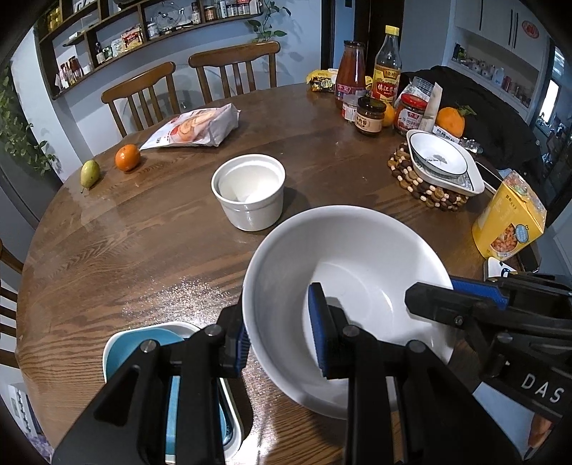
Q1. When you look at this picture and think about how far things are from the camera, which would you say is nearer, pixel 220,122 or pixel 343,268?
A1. pixel 343,268

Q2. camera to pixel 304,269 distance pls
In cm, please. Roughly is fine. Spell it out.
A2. fourteen centimetres

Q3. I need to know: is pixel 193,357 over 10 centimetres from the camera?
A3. no

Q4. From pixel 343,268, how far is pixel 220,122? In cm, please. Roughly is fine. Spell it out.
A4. thirty-five centimetres

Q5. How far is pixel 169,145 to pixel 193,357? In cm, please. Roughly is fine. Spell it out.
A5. forty-five centimetres

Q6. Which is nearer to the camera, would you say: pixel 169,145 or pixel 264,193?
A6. pixel 264,193

